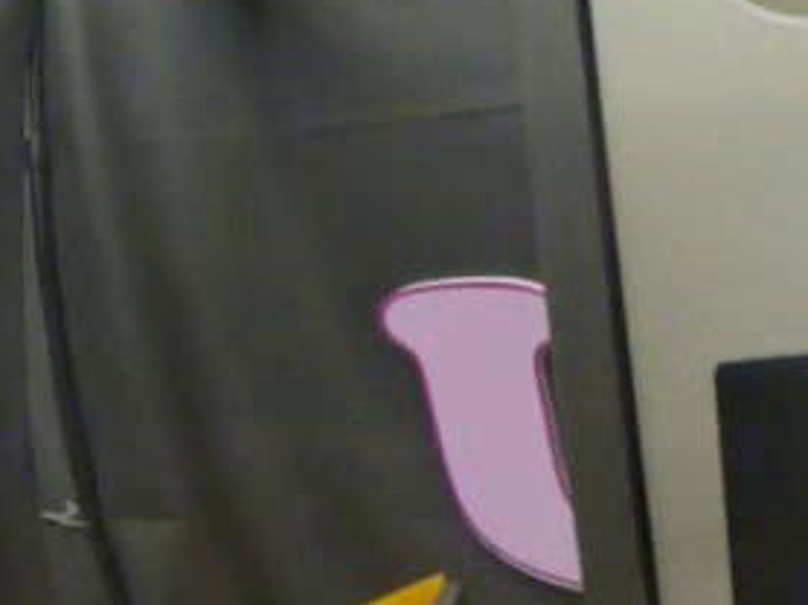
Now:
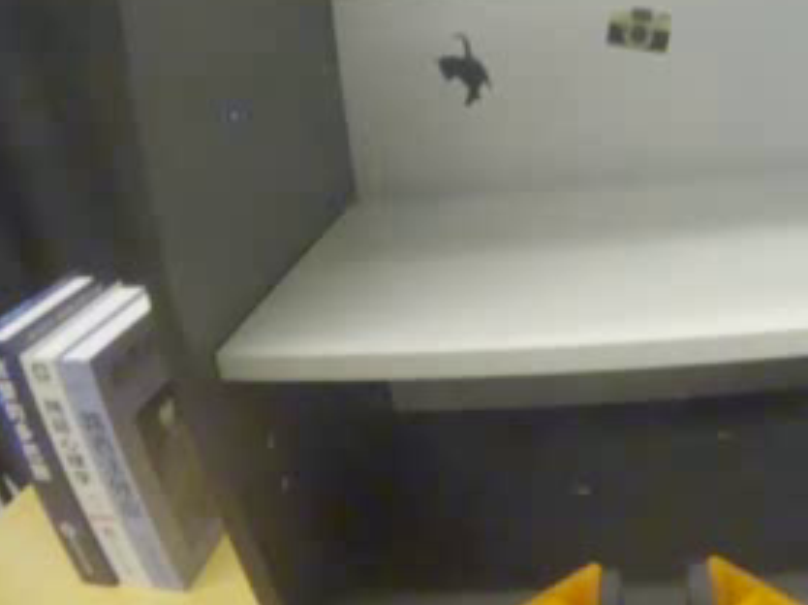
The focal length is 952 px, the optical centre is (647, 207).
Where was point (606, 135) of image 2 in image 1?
out of view
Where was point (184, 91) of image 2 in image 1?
out of view
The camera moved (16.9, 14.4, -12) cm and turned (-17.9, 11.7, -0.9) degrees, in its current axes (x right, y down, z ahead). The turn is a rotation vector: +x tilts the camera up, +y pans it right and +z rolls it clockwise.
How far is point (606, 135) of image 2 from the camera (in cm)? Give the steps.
In image 1: out of view, so can't triangulate
Depth by eye ≈ 66.9 cm
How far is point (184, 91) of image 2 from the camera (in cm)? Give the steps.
In image 1: out of view, so can't triangulate
Depth by eye ≈ 40.7 cm
